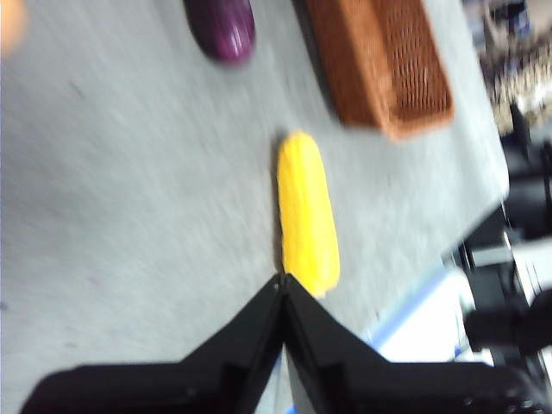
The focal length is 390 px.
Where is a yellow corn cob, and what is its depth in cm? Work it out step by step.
Pixel: (309, 239)
Endpoints: (280, 215), (331, 212)
Size in the image = √((331 - 280)² + (215 - 212)²) = 51 px
Actual size ≈ 4.1 cm
Distance = focal length · actual size / size in the image = 390 · 4.1 / 51 = 31.4 cm
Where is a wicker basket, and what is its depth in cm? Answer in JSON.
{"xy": [388, 82], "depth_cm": 48.9}
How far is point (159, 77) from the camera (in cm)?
26.5
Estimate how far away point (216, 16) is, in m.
0.276
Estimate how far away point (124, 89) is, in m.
0.245
